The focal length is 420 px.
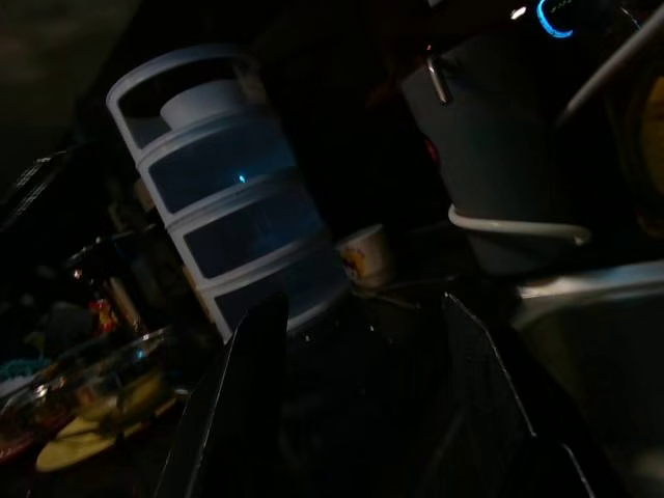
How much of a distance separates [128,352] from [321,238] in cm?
31.0

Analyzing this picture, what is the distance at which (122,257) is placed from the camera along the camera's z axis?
0.829 m

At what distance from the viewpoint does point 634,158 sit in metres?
0.386

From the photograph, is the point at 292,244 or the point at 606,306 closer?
the point at 606,306

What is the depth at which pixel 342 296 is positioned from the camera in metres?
0.616

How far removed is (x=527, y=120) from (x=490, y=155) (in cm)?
4.6

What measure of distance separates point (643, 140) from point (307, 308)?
0.426 meters

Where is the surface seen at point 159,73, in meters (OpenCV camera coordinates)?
(-0.233, -0.228, 0.569)

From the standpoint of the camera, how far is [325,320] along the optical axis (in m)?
0.586

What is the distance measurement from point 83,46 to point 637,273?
0.986 metres

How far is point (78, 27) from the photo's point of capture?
0.788 m

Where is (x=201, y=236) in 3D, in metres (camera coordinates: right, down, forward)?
(-0.182, -0.008, 0.591)

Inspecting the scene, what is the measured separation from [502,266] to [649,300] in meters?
0.129

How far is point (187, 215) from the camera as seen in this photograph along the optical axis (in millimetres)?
581

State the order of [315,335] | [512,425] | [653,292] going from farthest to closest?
[315,335], [653,292], [512,425]

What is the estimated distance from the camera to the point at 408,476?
0.866 feet

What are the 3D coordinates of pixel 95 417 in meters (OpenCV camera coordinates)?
(-0.275, 0.206, 0.490)

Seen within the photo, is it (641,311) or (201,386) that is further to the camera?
(641,311)

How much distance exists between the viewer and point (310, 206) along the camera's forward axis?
67.2 centimetres

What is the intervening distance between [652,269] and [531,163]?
0.138 m

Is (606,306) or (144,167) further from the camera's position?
(144,167)

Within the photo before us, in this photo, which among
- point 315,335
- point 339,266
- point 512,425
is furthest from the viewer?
point 339,266

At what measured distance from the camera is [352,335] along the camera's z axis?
48.4 centimetres
